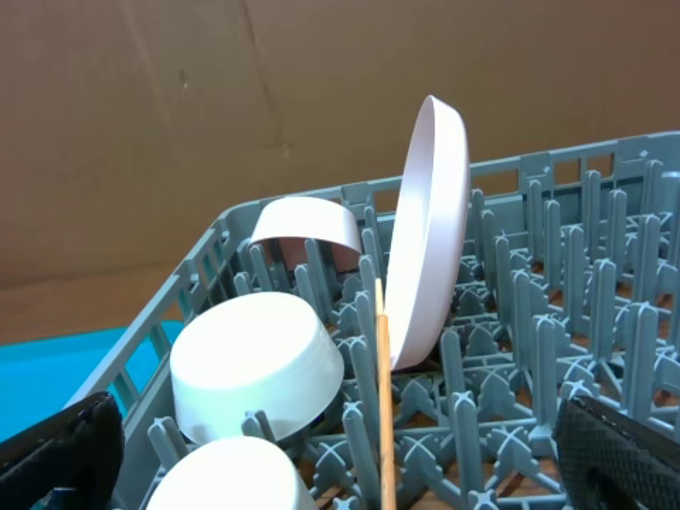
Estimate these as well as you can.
Query: Work out how far the chopstick at 384,397 is from the plate at 429,225. (in centimetres) Return JSON.
Result: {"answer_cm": 10.8}
Query: Out of the chopstick at 384,397 and pixel 21,65, which is closer in? Return JSON.
Result: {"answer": "chopstick at 384,397"}
Query: What's the z-distance of the plate at 429,225 from the camera? (in centimetres) Return JSON.
Result: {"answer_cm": 22.6}
Query: So how far away from us is pixel 30,434 in this picture? (in centimetres) Return JSON.
Result: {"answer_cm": 7.3}
Query: Let me know the depth of pixel 434,165. (in centimetres) Return JSON.
Result: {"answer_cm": 23.1}
Query: I want to know how far pixel 47,40 is from the camera. (in centimetres) Return JSON.
Result: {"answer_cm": 56.5}
Query: What depth would a depth sensor at the camera report for pixel 650,293? (in centimetres) Return JSON.
Result: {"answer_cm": 36.1}
